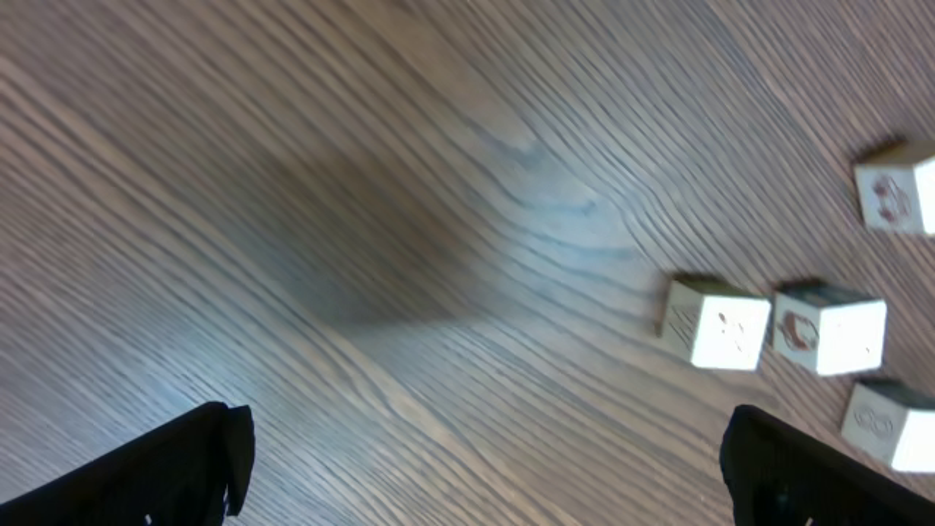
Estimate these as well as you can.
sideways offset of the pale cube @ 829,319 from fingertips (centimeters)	right: 16
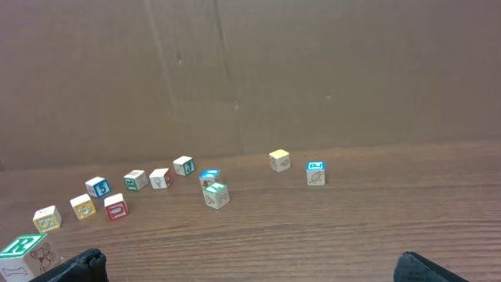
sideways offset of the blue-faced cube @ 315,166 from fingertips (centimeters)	right: 9
